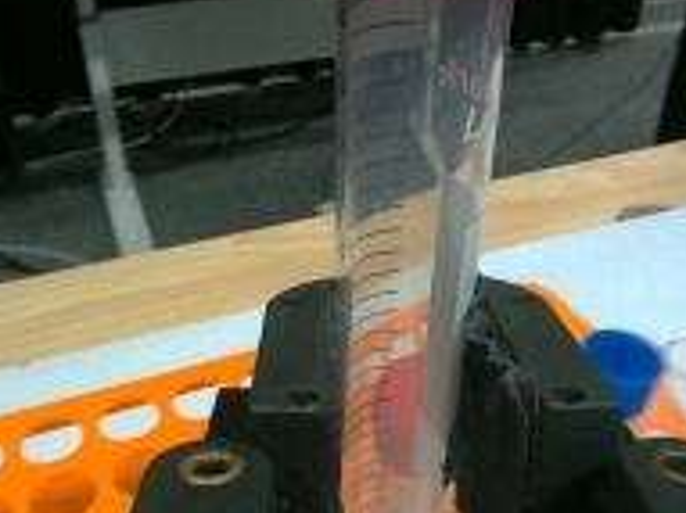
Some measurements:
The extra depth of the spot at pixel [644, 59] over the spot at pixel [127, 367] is 2.135 metres.
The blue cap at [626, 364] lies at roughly 0.152 metres from the camera.
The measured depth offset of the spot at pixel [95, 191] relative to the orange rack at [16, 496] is 1.545 metres.
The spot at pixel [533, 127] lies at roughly 2.031 metres from the camera.
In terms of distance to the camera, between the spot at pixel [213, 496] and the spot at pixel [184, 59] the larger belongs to the spot at pixel [184, 59].
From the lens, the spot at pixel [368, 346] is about 0.079 metres away.
